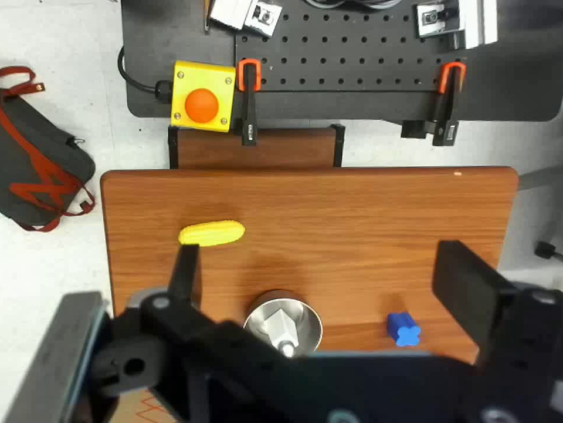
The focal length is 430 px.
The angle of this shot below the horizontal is 69 degrees.
